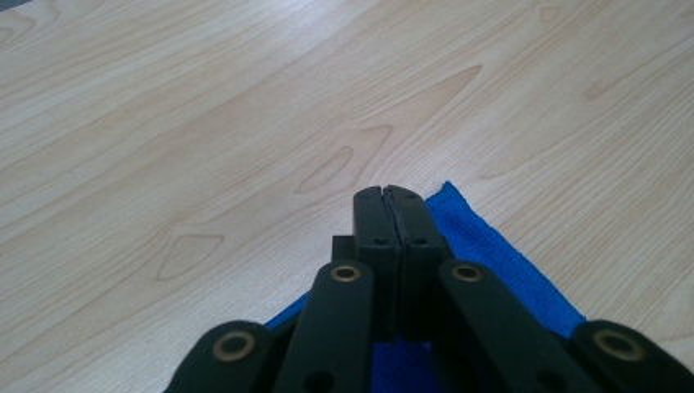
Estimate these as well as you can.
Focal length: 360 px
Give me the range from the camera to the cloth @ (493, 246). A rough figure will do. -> About 16 cm
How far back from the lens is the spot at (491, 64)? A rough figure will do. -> About 21 cm
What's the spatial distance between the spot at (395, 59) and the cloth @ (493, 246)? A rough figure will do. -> About 12 cm
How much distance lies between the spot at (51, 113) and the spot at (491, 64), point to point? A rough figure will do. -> About 24 cm
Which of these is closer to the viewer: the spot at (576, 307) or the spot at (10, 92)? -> The spot at (576, 307)
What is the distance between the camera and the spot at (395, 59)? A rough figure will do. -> About 20 cm
